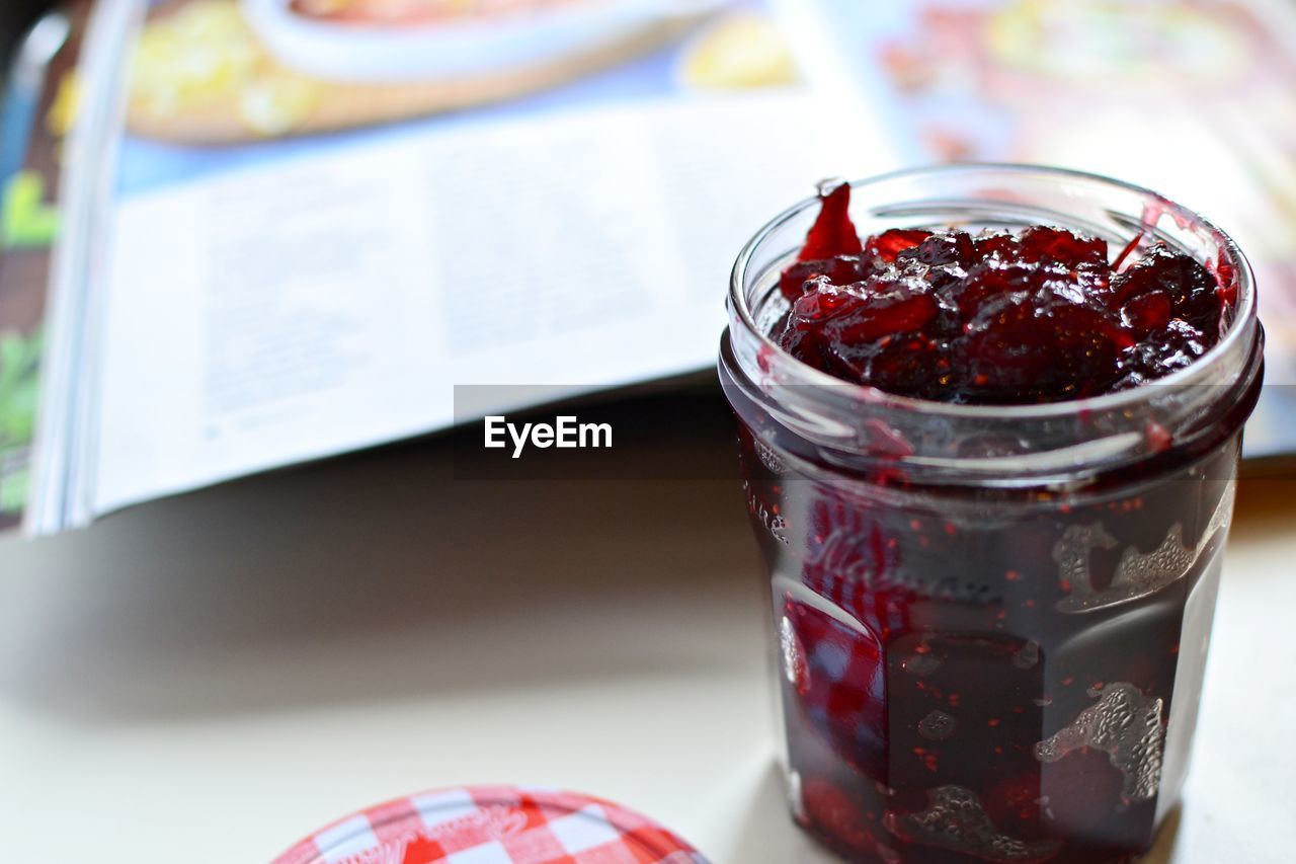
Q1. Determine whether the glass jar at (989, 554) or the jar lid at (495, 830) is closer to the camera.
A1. glass jar

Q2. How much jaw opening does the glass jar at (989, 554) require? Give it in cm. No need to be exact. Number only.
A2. 7

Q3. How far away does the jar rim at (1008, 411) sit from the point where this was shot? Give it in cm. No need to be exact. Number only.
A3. 28

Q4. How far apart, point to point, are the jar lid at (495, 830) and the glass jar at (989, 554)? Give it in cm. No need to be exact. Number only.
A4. 10

